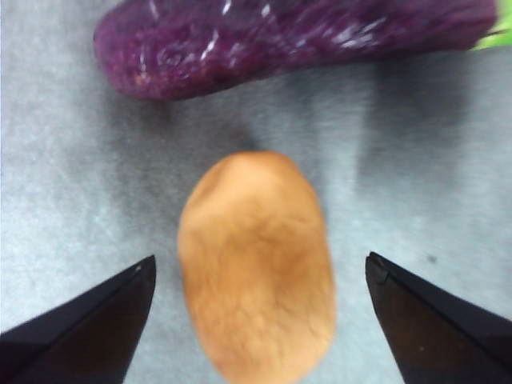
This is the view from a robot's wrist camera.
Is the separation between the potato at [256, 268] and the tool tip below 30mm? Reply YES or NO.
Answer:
YES.
